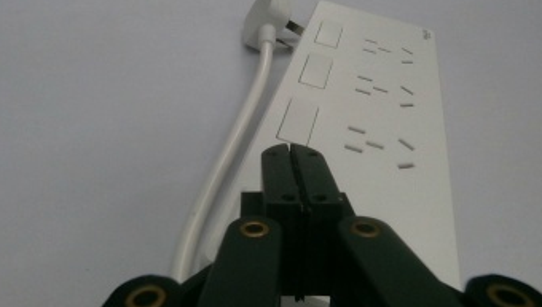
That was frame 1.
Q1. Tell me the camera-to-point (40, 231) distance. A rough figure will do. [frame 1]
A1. Approximately 5 inches

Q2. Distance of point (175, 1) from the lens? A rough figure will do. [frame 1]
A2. Approximately 11 inches

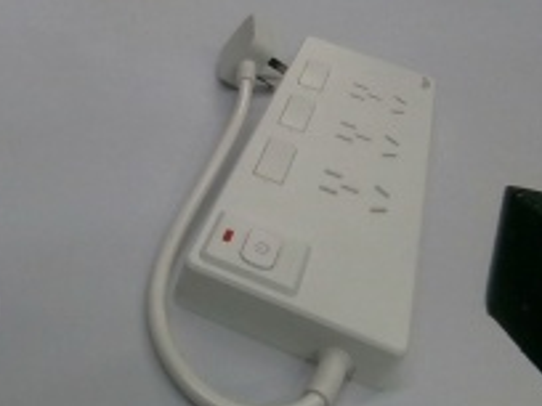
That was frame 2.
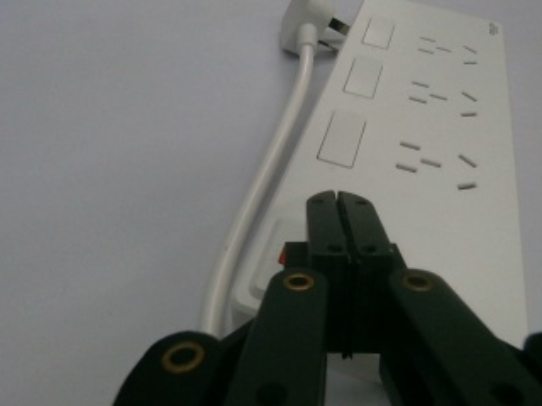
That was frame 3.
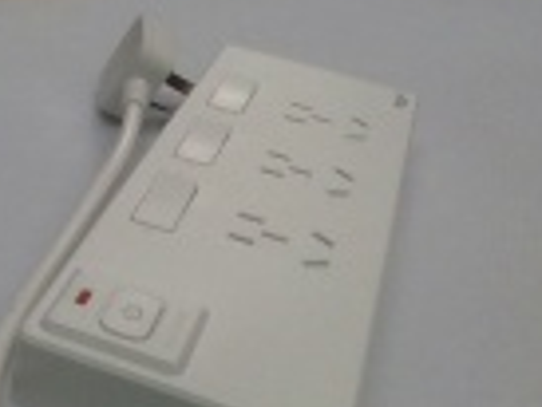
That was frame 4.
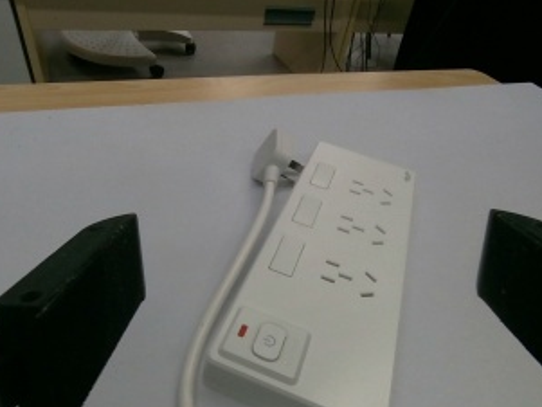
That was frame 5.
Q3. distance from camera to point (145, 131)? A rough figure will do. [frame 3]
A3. Approximately 7 inches

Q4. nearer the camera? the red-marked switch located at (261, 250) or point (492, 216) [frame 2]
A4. The red-marked switch located at (261, 250)

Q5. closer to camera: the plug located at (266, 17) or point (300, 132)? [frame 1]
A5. Point (300, 132)

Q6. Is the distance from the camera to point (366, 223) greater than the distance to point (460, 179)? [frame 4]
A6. No

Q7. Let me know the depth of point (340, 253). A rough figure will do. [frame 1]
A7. Approximately 3 inches

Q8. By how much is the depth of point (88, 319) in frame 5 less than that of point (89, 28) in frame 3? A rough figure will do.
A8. 6 inches

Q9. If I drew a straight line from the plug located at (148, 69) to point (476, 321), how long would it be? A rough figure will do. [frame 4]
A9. Approximately 6 inches

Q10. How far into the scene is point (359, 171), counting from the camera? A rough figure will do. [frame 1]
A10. Approximately 6 inches

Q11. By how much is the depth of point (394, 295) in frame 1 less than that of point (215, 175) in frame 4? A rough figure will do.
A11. 9 inches

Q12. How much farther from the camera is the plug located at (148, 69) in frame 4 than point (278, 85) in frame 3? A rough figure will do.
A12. 6 inches

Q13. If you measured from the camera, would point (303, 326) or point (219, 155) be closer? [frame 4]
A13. Point (303, 326)

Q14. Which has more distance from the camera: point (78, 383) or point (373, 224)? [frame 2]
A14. Point (373, 224)

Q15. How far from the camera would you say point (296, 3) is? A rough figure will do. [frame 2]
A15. Approximately 18 inches

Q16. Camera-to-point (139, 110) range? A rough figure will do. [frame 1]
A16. Approximately 7 inches

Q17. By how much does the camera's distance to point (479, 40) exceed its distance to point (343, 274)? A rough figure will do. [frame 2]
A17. Approximately 10 inches

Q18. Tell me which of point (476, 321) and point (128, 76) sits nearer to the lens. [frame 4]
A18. Point (476, 321)

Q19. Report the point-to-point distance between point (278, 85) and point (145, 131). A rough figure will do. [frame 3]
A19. Approximately 3 inches

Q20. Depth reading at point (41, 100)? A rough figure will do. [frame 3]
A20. Approximately 7 inches

